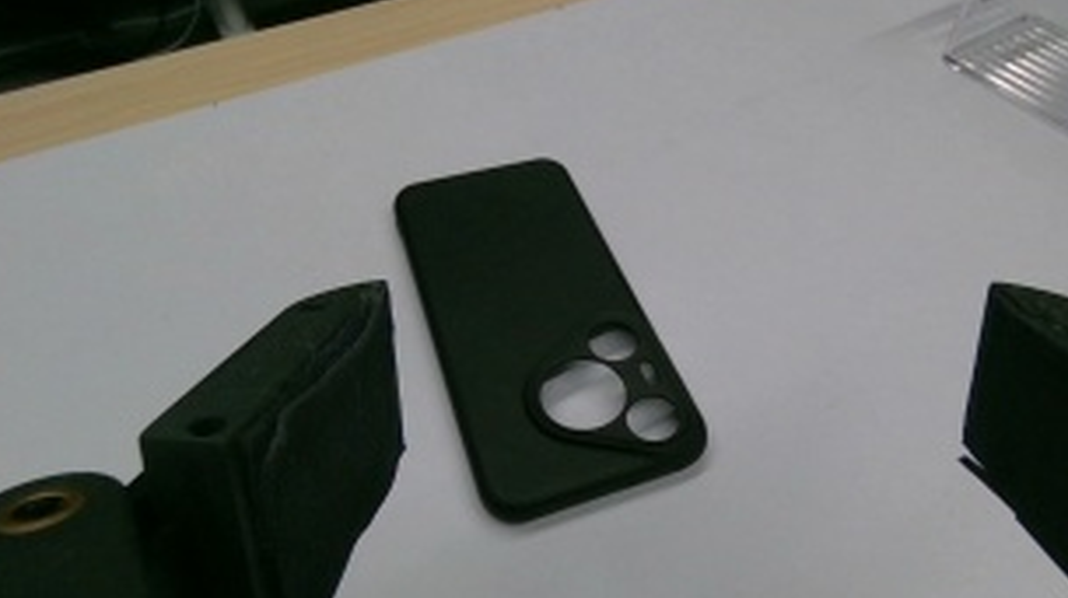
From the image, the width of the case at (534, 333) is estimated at 7.5 centimeters.
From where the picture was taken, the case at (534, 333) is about 27.6 centimeters away.
